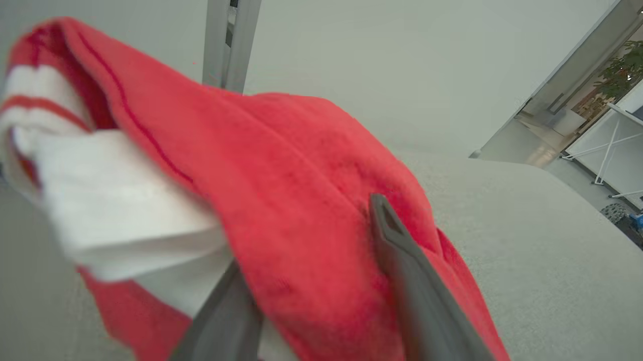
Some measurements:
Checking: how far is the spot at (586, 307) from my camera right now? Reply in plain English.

Along the camera's viewing axis, the spot at (586, 307) is 10.9 inches out.

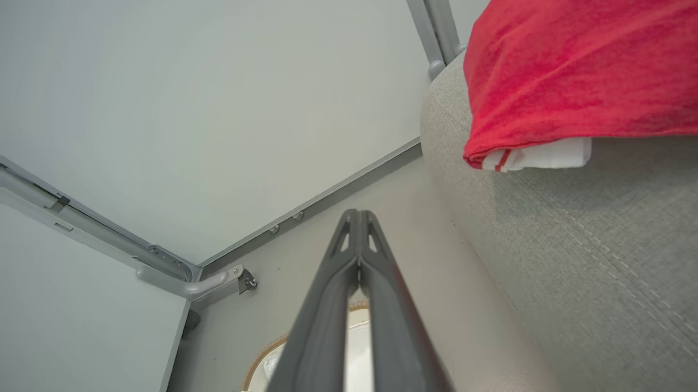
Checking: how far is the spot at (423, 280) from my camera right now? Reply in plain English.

Along the camera's viewing axis, the spot at (423, 280) is 23.2 inches out.

